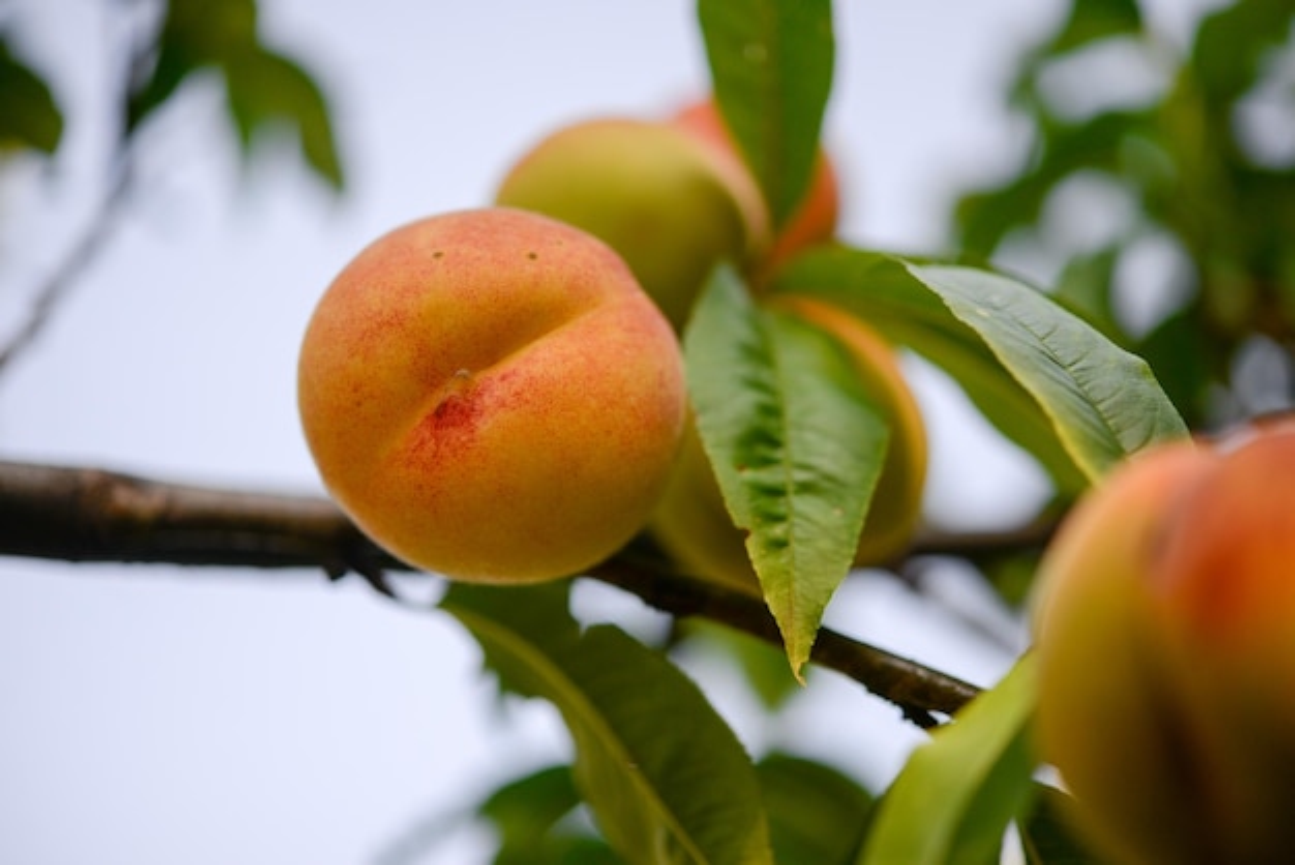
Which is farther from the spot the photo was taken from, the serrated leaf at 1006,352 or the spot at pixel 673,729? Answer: spot at pixel 673,729
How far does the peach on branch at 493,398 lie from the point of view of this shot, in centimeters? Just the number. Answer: 32.2
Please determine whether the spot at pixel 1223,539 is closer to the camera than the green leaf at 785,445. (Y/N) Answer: Y
